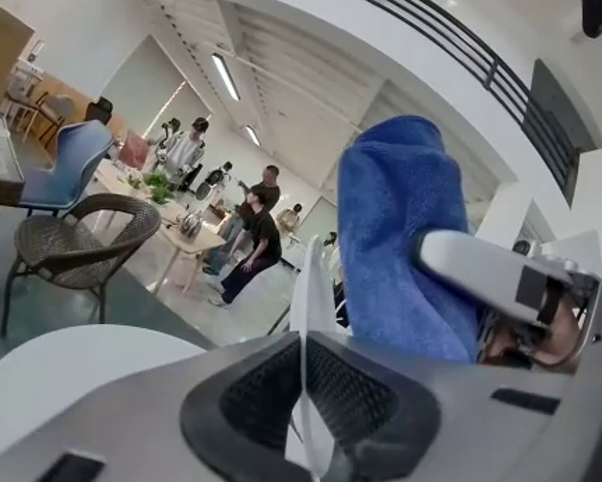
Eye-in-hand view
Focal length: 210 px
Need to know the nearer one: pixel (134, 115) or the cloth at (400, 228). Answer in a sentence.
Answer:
Measured from the camera, the closer of pixel (134, 115) and the cloth at (400, 228) is the cloth at (400, 228).
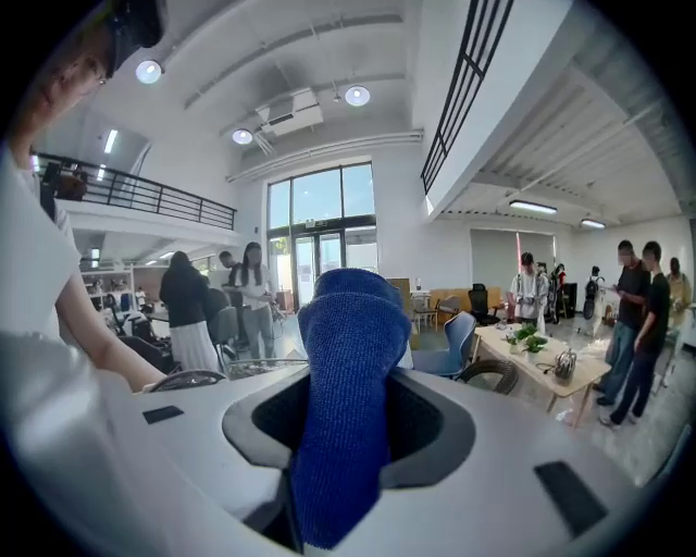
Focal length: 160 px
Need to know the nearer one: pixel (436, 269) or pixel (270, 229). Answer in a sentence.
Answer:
Measured from the camera, the closer of pixel (436, 269) and pixel (270, 229) is pixel (436, 269).
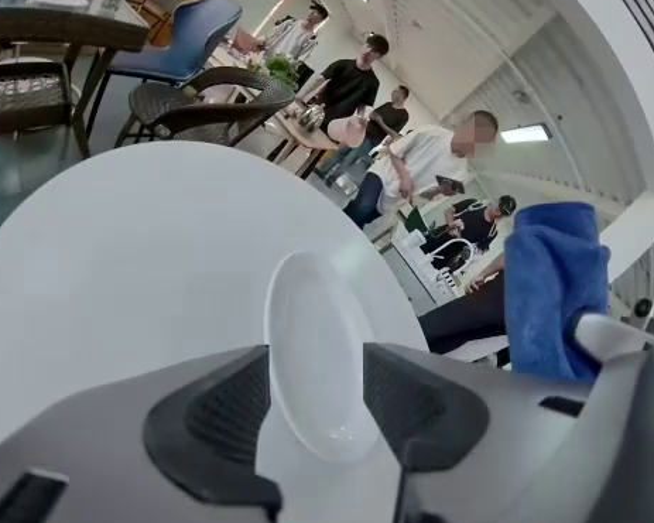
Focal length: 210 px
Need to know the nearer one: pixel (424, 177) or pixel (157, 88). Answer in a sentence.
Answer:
Measured from the camera, the closer of pixel (424, 177) and pixel (157, 88) is pixel (157, 88).
